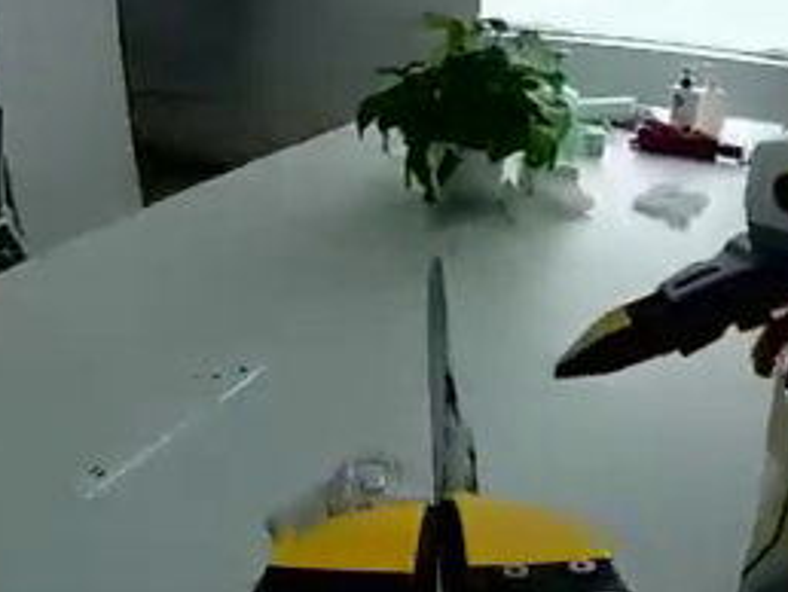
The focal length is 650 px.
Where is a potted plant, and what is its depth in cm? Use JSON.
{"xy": [487, 102], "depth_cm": 109.9}
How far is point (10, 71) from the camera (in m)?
2.408
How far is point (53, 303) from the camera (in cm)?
90.0
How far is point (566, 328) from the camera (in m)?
0.815
